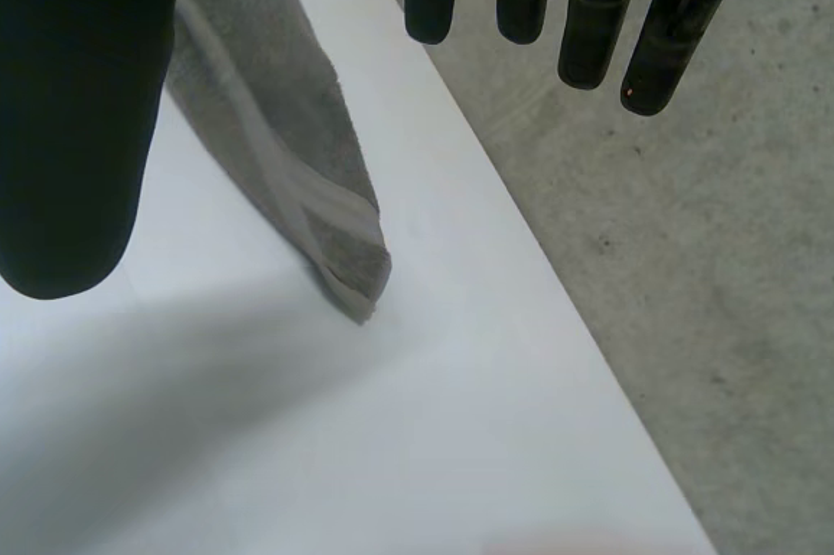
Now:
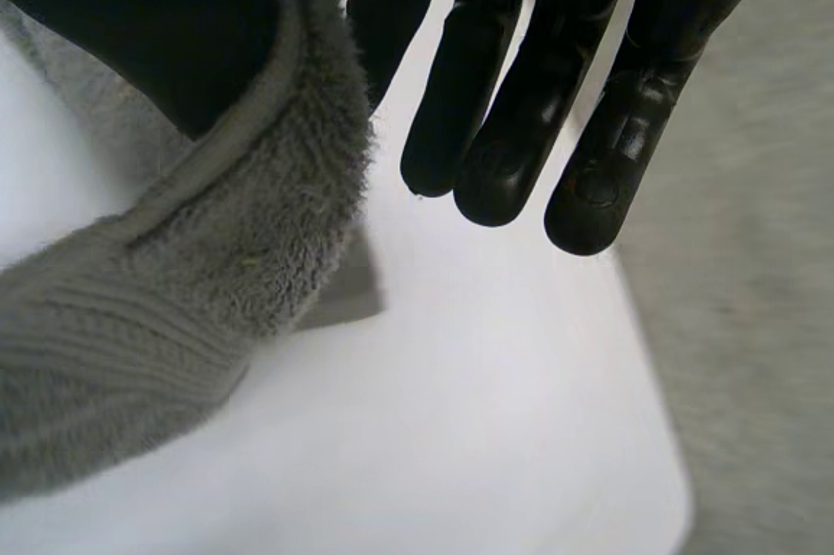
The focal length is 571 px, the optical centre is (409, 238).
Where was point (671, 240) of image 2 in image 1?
[648, 319]
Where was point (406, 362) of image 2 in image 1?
[428, 514]
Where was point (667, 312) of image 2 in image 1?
[661, 391]
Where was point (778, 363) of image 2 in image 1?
[780, 426]
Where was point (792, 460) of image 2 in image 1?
[822, 525]
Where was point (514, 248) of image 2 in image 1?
[505, 362]
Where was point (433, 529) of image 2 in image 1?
out of view
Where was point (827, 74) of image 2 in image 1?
[752, 148]
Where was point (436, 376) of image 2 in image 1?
[460, 521]
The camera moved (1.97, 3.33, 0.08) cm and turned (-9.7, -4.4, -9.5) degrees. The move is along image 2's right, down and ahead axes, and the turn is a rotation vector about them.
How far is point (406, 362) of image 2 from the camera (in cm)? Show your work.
Same point in image 1: (428, 514)
Lens distortion: small
Corrected for the turn = (428, 514) rotated by (9.7, 4.4, 9.5) degrees = (434, 407)
Shift in y = 407 - 362 = 45 px
Pixels from centre = 407 - 238 = 169 px
Depth = (focal length * move down - pixels from centre * move ahead) / shift = (571 * 3.33 - 169 * 0.08) / 45 = (1901.43 - 13.52) / 45 = 1887.91 / 45 = 42.0 cm
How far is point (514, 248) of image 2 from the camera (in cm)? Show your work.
Same point in image 1: (505, 362)
Lens distortion: small
Corrected for the turn = (505, 362) rotated by (9.7, 4.4, 9.5) degrees = (534, 282)
Shift in y = 282 - 248 = 34 px
Pixels from centre = 282 - 238 = 44 px
Depth = (focal length * move down - pixels from centre * move ahead) / shift = (571 * 3.33 - 44 * 0.08) / 34 = (1901.43 - 3.52) / 34 = 1897.91 / 34 = 55.8 cm
